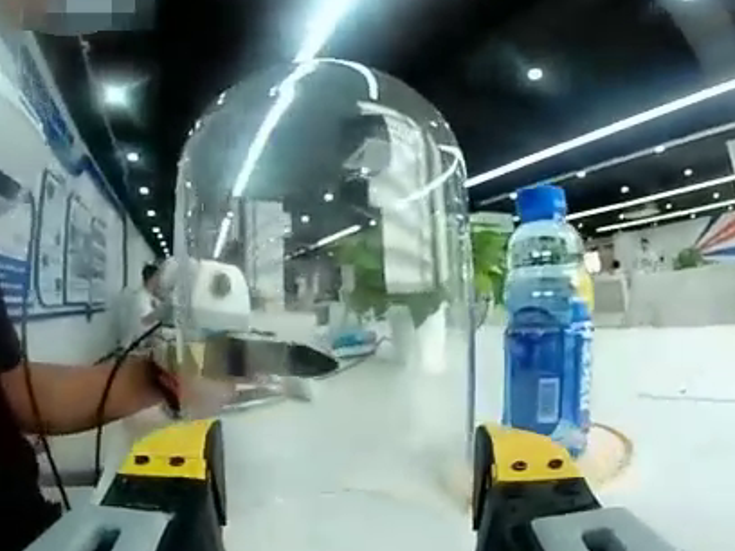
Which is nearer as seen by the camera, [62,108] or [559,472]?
[559,472]

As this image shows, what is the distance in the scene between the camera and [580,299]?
230 mm

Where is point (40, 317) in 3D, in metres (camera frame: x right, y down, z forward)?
(-2.468, 0.389, 2.097)

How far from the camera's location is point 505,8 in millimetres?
2091

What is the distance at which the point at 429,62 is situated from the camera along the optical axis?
9.019 ft

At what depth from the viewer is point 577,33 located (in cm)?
220.1

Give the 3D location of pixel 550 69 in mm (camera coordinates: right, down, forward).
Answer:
(1614, -1743, 2675)

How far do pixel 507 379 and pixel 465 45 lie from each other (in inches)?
118.56

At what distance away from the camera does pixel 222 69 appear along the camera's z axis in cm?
266.2

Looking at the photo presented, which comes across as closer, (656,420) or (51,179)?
(656,420)

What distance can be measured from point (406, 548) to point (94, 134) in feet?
14.719

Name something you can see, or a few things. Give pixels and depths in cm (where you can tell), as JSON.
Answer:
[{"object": "clear glass dome cover", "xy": [326, 251]}, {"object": "blue Mizone bottle", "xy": [546, 321], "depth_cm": 23.4}]

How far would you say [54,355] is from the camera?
7.436ft

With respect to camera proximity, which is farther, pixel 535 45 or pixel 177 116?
pixel 177 116

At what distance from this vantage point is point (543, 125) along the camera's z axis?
3510mm

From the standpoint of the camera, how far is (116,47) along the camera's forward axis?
7.079 ft

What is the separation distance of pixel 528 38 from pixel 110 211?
16.582ft

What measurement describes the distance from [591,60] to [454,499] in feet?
11.521
